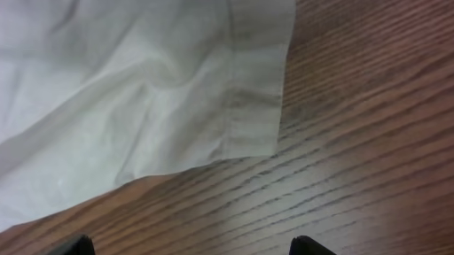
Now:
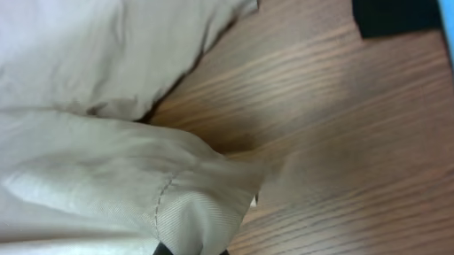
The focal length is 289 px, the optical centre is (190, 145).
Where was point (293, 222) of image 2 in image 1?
[296, 144]
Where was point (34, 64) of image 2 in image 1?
out of view
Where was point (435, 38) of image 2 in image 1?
out of view
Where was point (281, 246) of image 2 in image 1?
[274, 190]
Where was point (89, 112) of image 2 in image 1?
out of view
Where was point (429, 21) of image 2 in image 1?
out of view
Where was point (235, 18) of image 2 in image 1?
out of view
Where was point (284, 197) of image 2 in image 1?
[278, 99]
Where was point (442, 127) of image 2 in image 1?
out of view
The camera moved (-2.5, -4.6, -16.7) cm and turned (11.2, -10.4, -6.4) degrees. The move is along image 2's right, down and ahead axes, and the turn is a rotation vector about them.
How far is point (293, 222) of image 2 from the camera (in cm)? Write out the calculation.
Same point in image 1: (296, 144)
Lens distortion: small
With the camera's turn undone = (296, 144) rotated by (-11.2, 10.4, 6.4) degrees = (360, 220)
Shift in x = 360 - 293 = 67 px
Pixels from centre = 360 - 190 = 170 px
Depth = (focal length × move right - pixels from centre × move ahead) / shift = (289 × (-2.5) - 170 × (-16.7)) / 67 = (-722.5 - (-2839)) / 67 = 2116.5 / 67 = 31.6 cm
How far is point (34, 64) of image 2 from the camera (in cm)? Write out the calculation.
Same point in image 1: out of view, so can't triangulate
Depth ≈ 37.6 cm
